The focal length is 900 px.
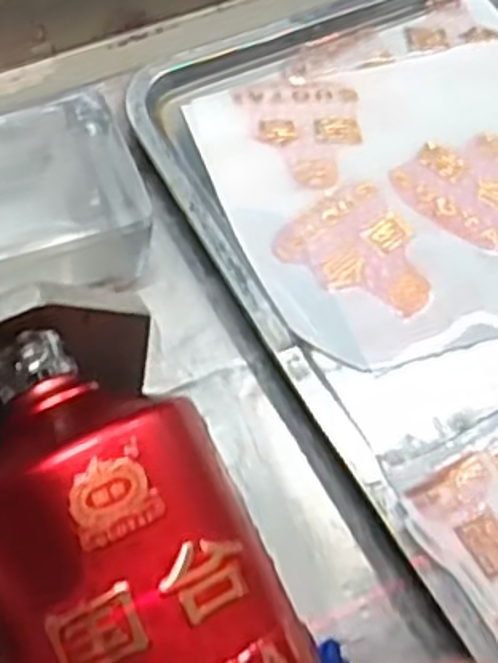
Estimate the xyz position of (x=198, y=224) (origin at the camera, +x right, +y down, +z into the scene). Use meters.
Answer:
(-0.025, -0.053, 0.443)

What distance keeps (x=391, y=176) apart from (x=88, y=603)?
0.315 m

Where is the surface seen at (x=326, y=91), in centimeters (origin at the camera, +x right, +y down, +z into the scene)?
(4.4, -13.8, 51.4)

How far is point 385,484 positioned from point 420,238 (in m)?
0.141

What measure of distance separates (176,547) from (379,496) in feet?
0.523

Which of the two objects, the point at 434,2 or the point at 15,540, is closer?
the point at 15,540

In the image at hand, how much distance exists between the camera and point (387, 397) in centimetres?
43.1

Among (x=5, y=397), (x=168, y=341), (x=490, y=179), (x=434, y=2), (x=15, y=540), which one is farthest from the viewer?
(x=434, y=2)

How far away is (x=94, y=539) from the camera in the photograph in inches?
9.64

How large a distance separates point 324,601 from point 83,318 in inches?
6.51

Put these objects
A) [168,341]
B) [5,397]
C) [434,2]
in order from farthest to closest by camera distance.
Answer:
[434,2] > [168,341] > [5,397]

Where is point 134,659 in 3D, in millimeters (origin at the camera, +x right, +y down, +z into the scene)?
(-30, 81, 243)

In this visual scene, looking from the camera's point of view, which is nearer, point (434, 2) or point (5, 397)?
point (5, 397)

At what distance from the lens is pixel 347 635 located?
39.0cm

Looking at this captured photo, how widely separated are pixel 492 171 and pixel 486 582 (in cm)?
21.9

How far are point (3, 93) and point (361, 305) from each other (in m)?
0.253

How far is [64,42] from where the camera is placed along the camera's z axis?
532 millimetres

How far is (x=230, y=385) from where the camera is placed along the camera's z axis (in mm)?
426

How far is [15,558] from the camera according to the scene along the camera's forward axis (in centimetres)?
25.5

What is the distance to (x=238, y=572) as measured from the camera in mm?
259

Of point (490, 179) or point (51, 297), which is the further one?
point (490, 179)

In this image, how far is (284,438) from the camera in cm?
41.6

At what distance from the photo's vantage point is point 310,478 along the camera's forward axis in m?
0.410
